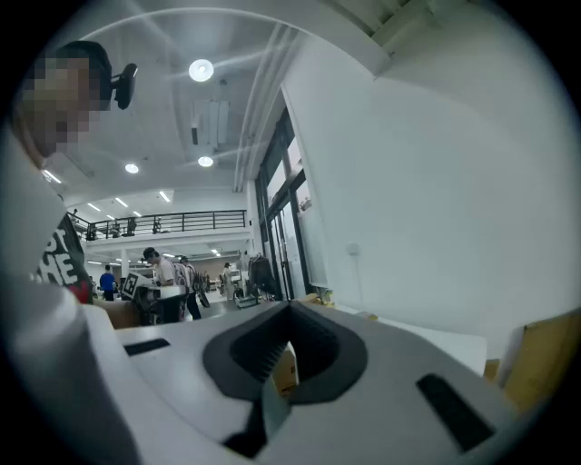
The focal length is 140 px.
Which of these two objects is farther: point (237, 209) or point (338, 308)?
point (237, 209)

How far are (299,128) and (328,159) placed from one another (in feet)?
2.816

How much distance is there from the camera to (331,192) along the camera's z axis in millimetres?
1239

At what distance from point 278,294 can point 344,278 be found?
285.6 cm

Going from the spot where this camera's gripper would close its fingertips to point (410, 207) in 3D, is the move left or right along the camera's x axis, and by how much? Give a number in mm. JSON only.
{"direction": "right", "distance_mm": 709}

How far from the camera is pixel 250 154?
414.0 centimetres

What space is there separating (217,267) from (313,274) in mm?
5900

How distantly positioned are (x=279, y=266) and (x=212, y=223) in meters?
3.663

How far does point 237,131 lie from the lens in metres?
3.870

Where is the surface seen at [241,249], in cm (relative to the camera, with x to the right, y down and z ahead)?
(-249.7, 93.7, 685.9)

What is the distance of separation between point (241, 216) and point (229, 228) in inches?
31.51

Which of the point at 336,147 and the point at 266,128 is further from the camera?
the point at 266,128

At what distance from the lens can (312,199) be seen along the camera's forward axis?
1.473 metres

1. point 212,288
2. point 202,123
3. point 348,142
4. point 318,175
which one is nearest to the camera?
point 348,142

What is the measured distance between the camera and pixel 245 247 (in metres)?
6.658

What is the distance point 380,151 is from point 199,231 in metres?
5.922

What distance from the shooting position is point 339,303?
3.914 ft

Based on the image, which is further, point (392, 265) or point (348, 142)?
point (348, 142)

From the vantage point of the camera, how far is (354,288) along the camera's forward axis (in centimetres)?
105.2

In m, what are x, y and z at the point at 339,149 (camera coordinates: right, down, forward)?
(0.443, -0.739, 1.087)

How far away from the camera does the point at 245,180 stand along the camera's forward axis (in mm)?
5387

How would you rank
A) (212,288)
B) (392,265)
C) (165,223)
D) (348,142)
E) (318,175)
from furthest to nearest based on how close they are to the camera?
(212,288), (165,223), (318,175), (348,142), (392,265)

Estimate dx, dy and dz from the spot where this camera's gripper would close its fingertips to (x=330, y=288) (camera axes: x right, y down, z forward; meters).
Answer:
(0.418, 0.520, 1.177)

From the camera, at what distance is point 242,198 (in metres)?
6.007

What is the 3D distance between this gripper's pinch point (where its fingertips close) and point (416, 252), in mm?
902

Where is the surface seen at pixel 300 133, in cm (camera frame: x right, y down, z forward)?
(13.7, -133.5, 162.1)

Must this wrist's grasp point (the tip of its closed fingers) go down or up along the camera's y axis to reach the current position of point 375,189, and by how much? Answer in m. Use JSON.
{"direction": "up", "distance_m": 0.345}
